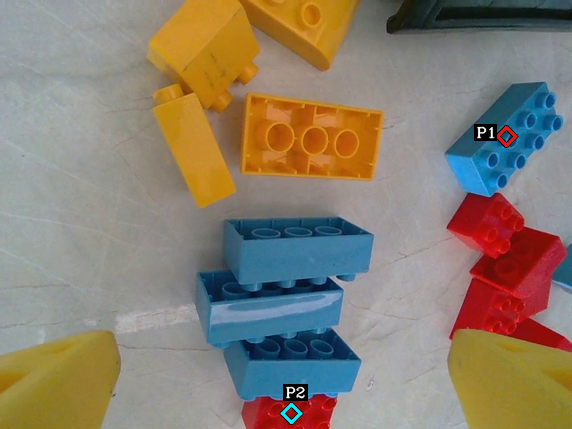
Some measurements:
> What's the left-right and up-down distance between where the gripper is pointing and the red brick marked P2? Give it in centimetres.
0.5 cm right and 10.4 cm down
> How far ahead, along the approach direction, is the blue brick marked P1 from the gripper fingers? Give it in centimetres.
12.0 cm
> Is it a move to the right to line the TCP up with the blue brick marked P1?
yep
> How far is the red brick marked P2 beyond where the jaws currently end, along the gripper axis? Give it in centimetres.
5.3 cm
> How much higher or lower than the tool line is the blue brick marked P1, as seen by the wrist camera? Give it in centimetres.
2.8 cm up
